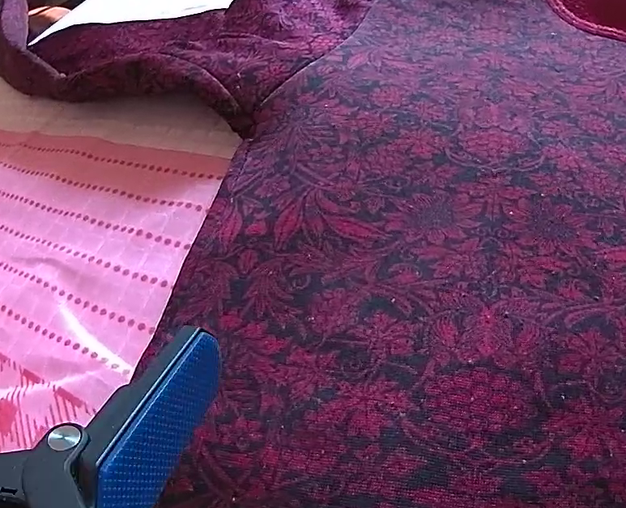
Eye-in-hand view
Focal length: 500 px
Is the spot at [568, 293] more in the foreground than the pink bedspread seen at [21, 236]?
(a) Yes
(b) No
a

